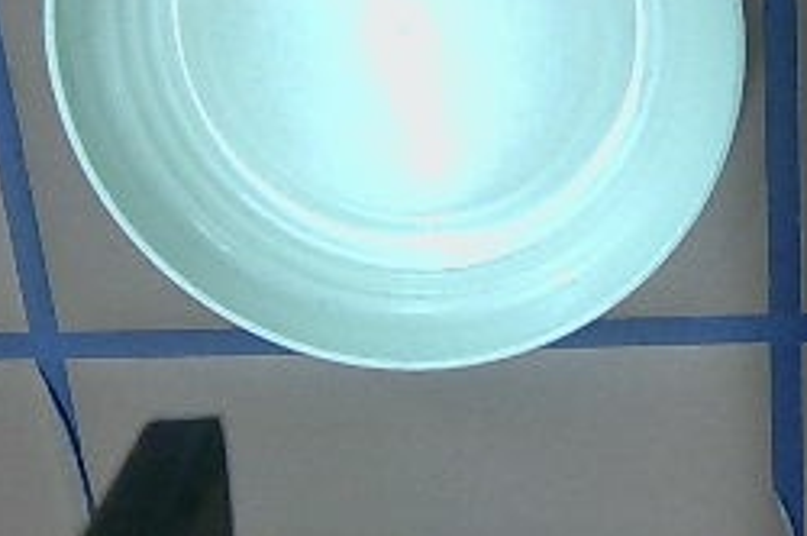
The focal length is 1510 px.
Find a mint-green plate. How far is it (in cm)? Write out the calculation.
Pixel: (392, 27)
Opposite edges: (43, 30), (744, 30)
Size in the image = 744 − 43 = 701 px
Real size ≈ 19.7 cm
Distance from the camera = focal length × real size / size in the image = 1510 × 19.7 / 701 = 42.4 cm
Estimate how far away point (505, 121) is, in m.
0.442
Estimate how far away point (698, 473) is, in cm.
48.6
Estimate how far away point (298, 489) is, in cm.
49.9
